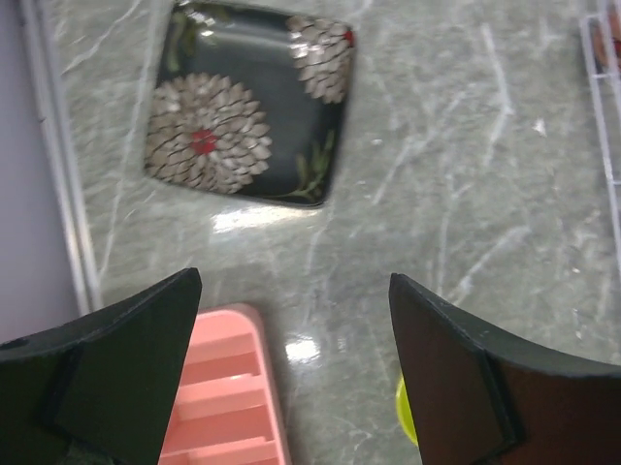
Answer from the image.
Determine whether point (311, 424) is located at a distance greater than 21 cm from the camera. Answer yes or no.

yes

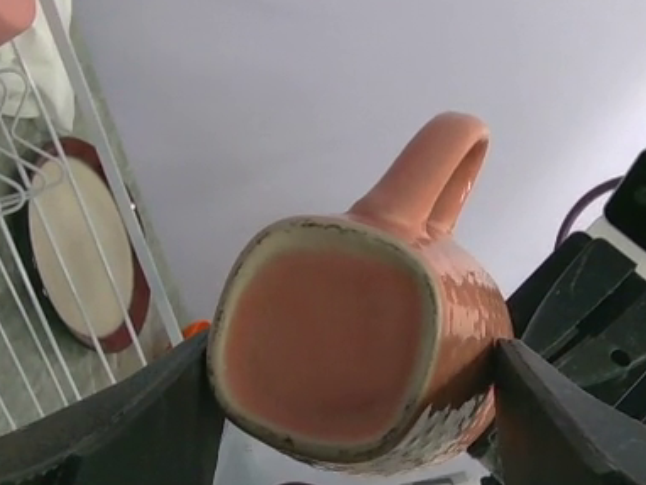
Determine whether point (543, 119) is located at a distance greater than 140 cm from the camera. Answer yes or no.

no

